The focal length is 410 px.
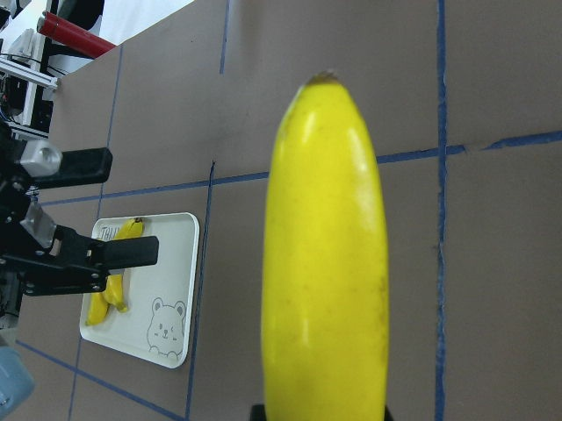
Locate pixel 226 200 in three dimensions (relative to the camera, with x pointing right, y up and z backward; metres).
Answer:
(-0.093, 0.015, -0.683)

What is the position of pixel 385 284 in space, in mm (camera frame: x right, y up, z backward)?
(32, -23, -125)

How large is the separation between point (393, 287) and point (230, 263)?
27.9cm

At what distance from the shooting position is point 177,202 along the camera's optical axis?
772mm

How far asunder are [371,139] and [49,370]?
96.5cm

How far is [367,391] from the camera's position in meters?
0.115

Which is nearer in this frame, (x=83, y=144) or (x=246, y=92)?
(x=246, y=92)

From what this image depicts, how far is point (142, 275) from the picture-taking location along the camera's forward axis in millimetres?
803

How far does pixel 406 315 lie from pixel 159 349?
471 millimetres

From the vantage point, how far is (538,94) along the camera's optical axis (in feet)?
1.340

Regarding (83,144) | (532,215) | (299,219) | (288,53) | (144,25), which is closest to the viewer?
(299,219)

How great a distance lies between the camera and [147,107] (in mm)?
904

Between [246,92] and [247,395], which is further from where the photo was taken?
[246,92]

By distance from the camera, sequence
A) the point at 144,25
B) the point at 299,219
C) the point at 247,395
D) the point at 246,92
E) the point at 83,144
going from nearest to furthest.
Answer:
the point at 299,219, the point at 247,395, the point at 246,92, the point at 83,144, the point at 144,25

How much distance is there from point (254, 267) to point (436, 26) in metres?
0.406

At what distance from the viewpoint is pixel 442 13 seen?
49.1cm

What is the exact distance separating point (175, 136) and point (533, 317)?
672 mm

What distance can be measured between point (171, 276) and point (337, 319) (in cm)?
67.0

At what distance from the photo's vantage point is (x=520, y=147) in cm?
41.1

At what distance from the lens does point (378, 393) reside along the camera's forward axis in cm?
11.8

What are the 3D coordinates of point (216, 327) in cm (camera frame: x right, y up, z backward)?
(-10.5, -18.9, -64.8)

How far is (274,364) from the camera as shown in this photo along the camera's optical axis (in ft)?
0.399

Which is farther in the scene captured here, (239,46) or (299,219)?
(239,46)
